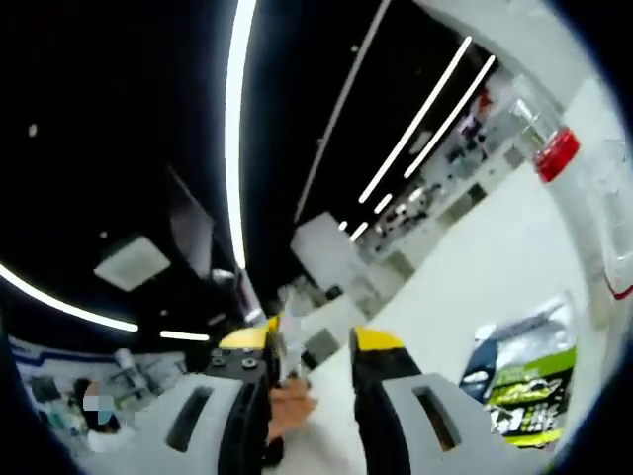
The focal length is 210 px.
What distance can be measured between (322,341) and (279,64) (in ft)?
9.343

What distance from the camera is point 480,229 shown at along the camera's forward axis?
0.461 meters

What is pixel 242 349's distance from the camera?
0.270ft

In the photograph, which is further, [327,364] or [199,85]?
[199,85]

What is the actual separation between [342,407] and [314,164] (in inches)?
138.67

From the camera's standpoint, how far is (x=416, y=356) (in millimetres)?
231

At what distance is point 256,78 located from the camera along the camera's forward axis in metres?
1.685

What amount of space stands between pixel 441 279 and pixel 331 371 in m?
0.328

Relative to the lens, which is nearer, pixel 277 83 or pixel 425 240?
pixel 277 83

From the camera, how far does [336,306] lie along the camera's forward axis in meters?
1.980

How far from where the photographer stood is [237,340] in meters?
0.091

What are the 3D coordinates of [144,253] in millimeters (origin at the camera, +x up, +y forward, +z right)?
(-205, 2091, -2214)

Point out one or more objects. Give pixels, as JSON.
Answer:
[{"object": "clear red-capped bottle", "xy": [556, 154]}, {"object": "glossy foil pouch", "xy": [519, 381]}]

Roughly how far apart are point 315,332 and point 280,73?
2.711 m

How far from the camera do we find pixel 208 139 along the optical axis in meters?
1.986

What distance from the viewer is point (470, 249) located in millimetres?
411

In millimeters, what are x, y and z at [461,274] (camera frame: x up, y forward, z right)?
(-74, 346, 299)

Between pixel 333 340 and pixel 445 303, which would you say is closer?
pixel 445 303
